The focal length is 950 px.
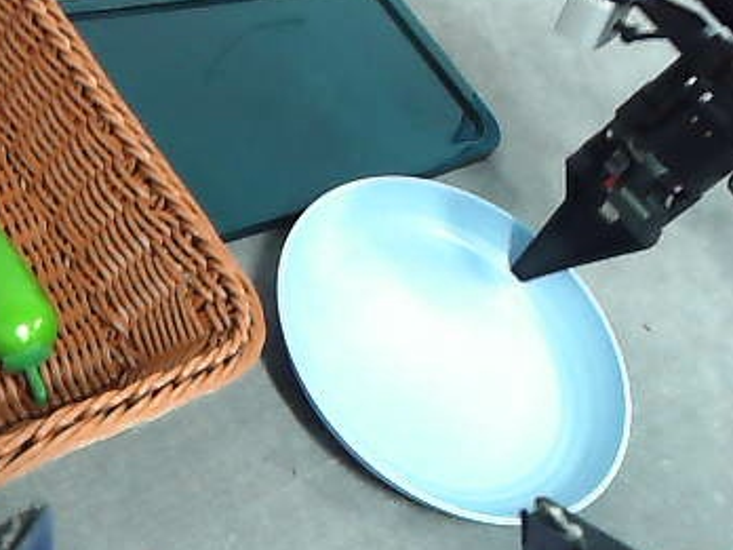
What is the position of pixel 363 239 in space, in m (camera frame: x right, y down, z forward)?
(-0.002, -0.019, 0.516)

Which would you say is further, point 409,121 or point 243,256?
point 409,121

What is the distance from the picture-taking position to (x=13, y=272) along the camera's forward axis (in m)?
0.361

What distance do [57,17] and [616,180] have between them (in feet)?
0.894

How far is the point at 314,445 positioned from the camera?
0.430 meters

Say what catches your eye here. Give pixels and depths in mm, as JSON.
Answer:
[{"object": "plate", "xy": [445, 352], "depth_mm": 499}, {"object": "wicker basket", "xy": [218, 340], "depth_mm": 370}, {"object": "dark flat tray", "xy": [268, 89], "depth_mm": 551}]

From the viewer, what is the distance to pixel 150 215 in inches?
15.46

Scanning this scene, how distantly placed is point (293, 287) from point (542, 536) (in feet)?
1.142

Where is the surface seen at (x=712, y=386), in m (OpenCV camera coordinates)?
(0.205, 0.067, 0.586)

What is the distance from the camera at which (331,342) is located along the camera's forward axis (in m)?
0.468

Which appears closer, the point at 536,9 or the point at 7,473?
the point at 7,473

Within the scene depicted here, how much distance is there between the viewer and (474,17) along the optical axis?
0.699 metres

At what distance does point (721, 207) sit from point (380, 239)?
30.3 centimetres

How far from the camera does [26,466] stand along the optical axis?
302mm

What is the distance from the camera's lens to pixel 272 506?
403mm

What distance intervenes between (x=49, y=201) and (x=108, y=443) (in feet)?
0.368

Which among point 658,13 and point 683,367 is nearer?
point 658,13

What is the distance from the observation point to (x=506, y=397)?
50.1cm
